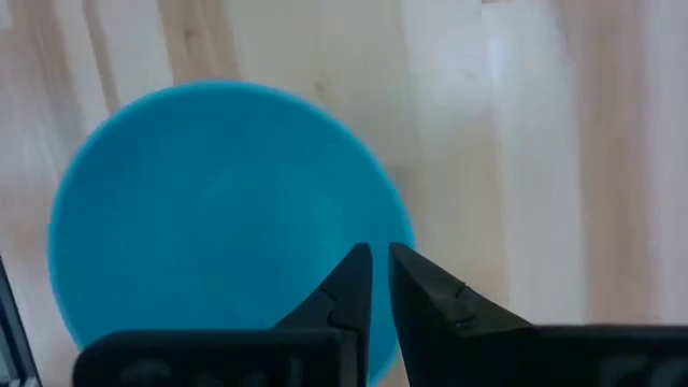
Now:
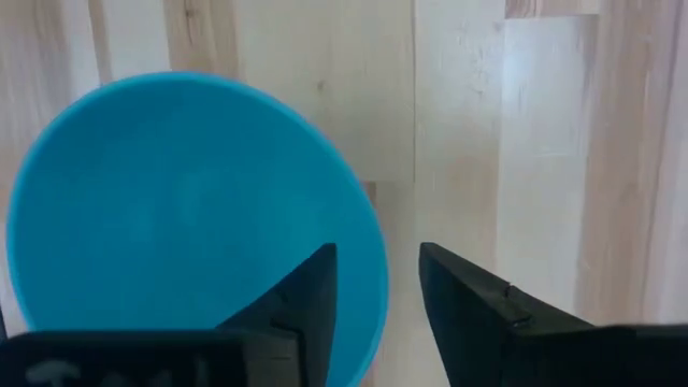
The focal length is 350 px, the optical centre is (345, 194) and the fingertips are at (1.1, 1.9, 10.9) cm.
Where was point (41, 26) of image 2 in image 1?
[46, 67]
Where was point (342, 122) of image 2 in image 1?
[346, 119]
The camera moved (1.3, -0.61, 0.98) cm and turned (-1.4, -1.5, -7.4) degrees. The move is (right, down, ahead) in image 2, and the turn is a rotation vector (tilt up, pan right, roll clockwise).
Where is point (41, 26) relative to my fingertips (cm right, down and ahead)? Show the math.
Match in image 1: (46, 67)
Lens distortion: small
Without the rotation = (46, 67) rotated by (1.4, 1.5, 7.4) degrees = (77, 23)
Disparity in x = 77 - 41 = 36 px
Pixels from centre = 77 - 345 = -268 px
Depth = (focal length · move right - pixels from centre · move ahead) / disparity = (350 · 1.3 - (-268) · 0.98) / 36 = (455 - (-262.64)) / 36 = 717.64 / 36 = 19.9 cm
Right of the camera ≈ -17.5 cm
Down from the camera ≈ -9.7 cm
From the fingertips = (right, down, depth) - fingertips = (-17.5, -9.7, 19.9) - (1.1, 1.9, 10.9) = (-18.6, -11.6, 9.0) cm
Would the fingertips close on that exact spot? no
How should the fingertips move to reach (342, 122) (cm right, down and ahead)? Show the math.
Match in image 1: (346, 119)
Lens distortion: small
Without the rotation = (346, 119) rotated by (1.4, 1.5, 7.4) degrees = (365, 111)
Disparity in x = 365 - 342 = 23 px
Pixels from centre = 365 - 345 = 20 px
Depth = (focal length · move right - pixels from centre · move ahead) / disparity = (350 · 1.3 - 20 · 0.98) / 23 = (455 - 19.6) / 23 = 435.4 / 23 = 18.9 cm
Right of the camera = (x - centre x) · depth / focal length = (342 - 345) · 18.9 / 350 = -0.2 cm
Down from the camera = (y - centre y) · depth / focal length = (122 - 194) · 18.9 / 350 = -3.9 cm
From the fingertips = (right, down, depth) - fingertips = (-0.2, -3.9, 18.9) - (1.1, 1.9, 10.9) = (-1.3, -5.8, 8.0) cm
Would the fingertips close on that exact spot? no
